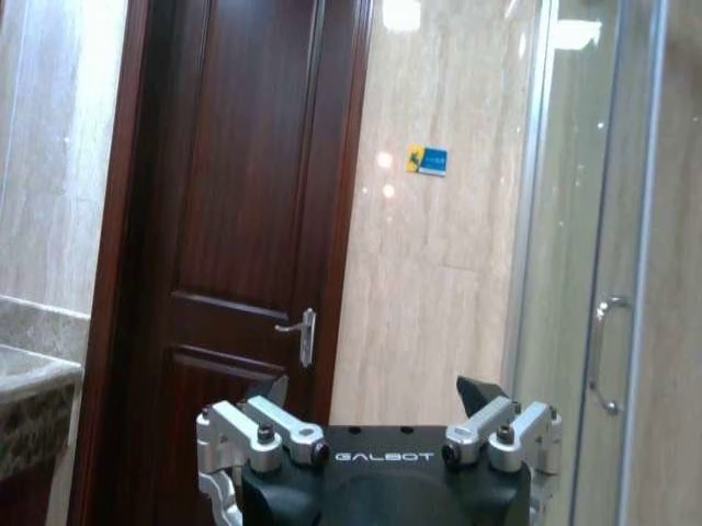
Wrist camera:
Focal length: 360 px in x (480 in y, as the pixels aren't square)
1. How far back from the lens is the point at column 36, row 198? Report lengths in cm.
It's 119.5 cm away.
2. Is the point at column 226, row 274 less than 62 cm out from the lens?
no
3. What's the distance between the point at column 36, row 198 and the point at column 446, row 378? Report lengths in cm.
They're about 141.3 cm apart.
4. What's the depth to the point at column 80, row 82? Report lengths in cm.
About 120.8 cm from the camera.
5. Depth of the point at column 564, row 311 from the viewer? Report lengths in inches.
Roughly 34.8 in.
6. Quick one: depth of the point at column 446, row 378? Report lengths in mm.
The camera is 1073 mm from the point at column 446, row 378.
